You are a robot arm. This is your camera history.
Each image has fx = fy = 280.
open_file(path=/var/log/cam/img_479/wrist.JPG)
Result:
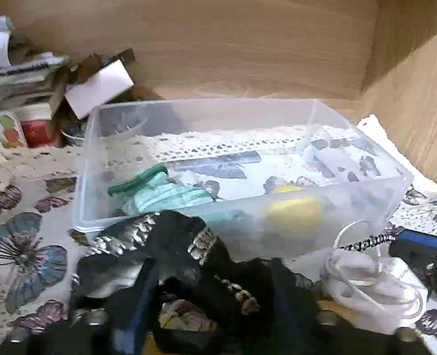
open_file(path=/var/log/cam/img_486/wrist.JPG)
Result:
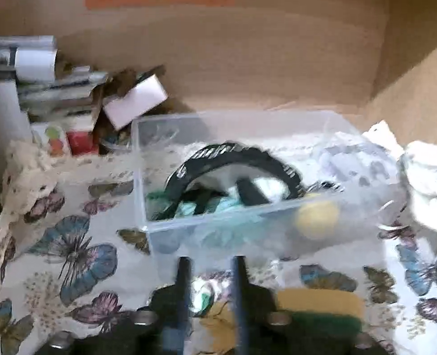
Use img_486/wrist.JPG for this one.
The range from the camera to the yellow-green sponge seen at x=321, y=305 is 16 centimeters.
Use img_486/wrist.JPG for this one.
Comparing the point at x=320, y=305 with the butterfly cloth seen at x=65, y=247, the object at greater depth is the butterfly cloth seen at x=65, y=247.
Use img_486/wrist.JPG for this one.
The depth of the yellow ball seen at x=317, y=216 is 21 centimeters.
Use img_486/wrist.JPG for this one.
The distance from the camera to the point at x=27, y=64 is 19 centimeters.
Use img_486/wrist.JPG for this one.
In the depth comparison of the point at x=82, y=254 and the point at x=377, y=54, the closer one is the point at x=82, y=254.
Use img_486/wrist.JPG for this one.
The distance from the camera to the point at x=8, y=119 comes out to 21 centimeters.
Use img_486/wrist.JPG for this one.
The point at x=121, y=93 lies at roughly 29 centimeters from the camera.
